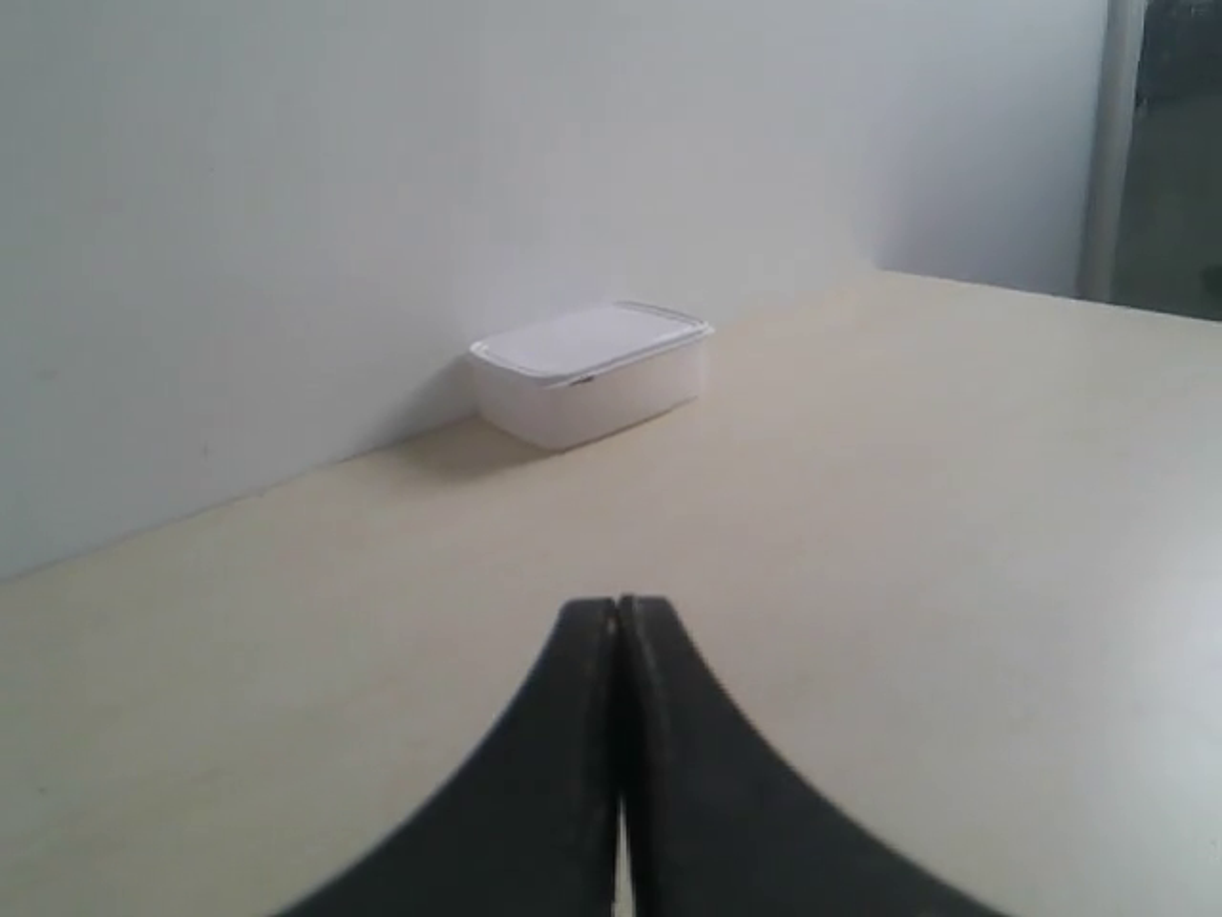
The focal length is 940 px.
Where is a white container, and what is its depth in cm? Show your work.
Pixel: (587, 373)
Opposite edges: (480, 407), (704, 340)
Size in the image = √((704 - 480)² + (407 - 340)²) = 234 px
Physical size ≈ 19.5 cm
Depth = focal length · physical size / size in the image = 940 · 19.5 / 234 = 78.3 cm
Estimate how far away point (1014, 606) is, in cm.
49.0
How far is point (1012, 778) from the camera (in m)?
0.384
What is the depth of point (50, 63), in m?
0.559
